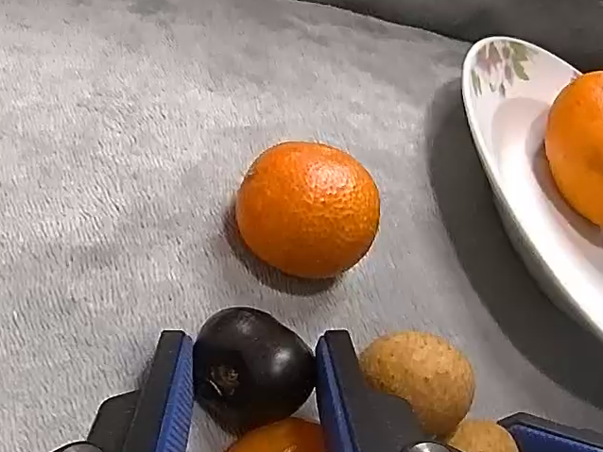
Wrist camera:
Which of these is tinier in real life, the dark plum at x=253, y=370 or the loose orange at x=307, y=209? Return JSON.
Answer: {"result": "dark plum"}
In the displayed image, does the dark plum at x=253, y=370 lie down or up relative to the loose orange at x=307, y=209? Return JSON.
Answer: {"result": "down"}
